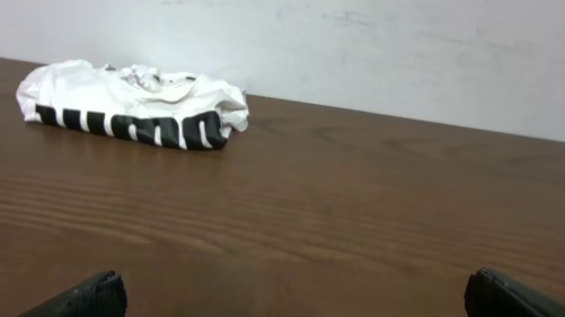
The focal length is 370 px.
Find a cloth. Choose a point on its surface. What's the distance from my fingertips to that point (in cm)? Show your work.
Where the fingertips would meet: at (293, 289), depth ~ 9.5 cm
Cloth: at (170, 109), depth ~ 45.0 cm
Forward = object depth - fingertip depth = 45.0 - 9.5 = 35.5 cm
Right of the fingertips ~ -15.4 cm
Down from the fingertips ~ -9.5 cm
Total distance = sqrt(forward**2 + right**2 + down**2) = sqrt(35.5**2 + (-15.4)**2 + (-9.5)**2) = 39.8 cm
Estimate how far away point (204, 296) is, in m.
0.282
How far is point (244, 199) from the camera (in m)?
0.385
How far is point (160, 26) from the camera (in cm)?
56.4
